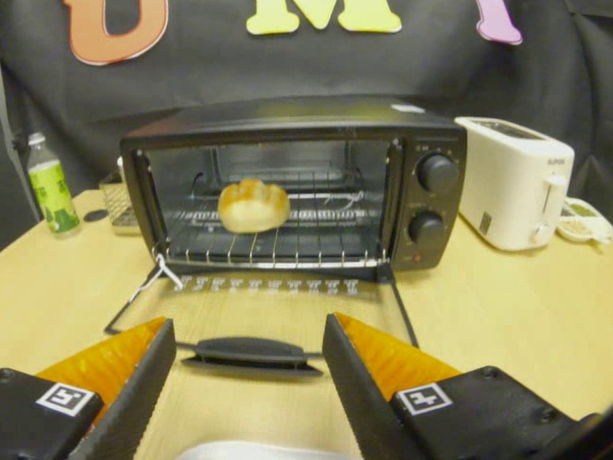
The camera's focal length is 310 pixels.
Between the toaster oven @ column 292, row 179 and the bread roll @ column 253, row 206, the object deeper in the scene is the toaster oven.
The estimated depth of the green bottle @ column 49, row 188 from the camera is 36.2 cm.
Of the two, the surface at column 215, row 165 and the white toaster @ column 516, row 179, the farther is the surface at column 215, row 165.
From where the picture was taken, the surface at column 88, row 66 is about 48.3 cm away.
